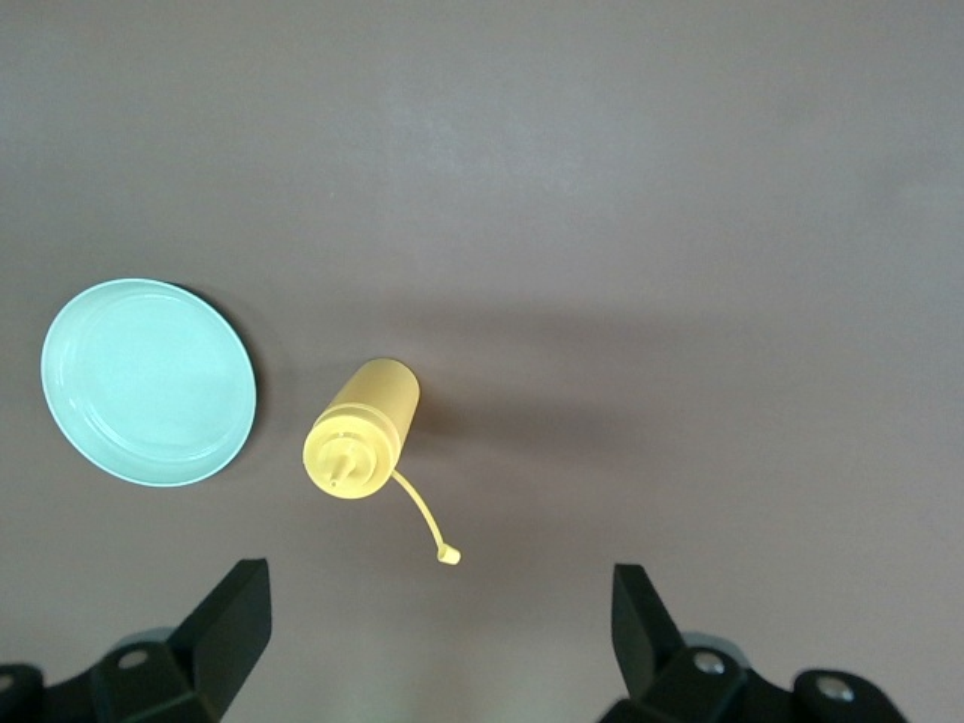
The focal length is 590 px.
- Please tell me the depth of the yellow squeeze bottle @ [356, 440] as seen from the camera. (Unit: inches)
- 15.1 in
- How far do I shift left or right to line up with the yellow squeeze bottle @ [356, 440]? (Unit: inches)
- 2.8 in to the left
